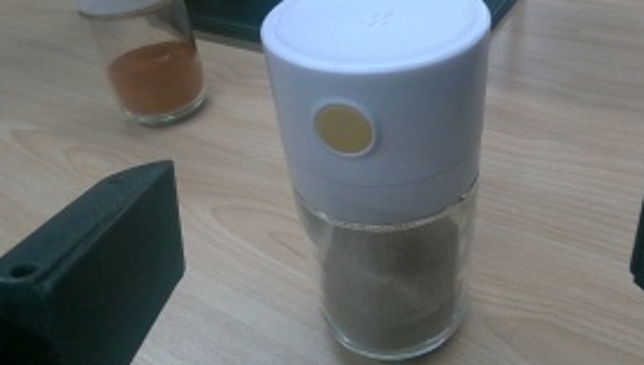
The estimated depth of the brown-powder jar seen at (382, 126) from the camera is 12 centimeters.
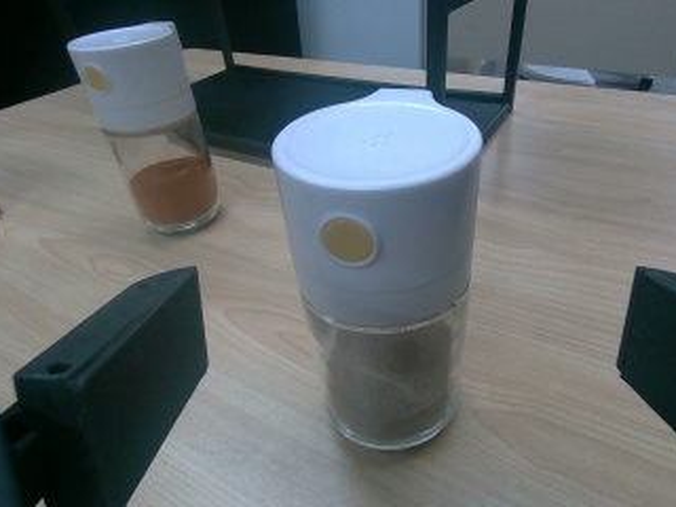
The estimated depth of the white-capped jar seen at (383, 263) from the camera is 12 centimeters.
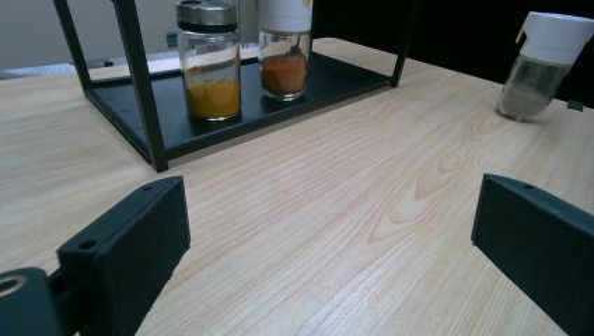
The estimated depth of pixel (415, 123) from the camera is 44 centimeters.
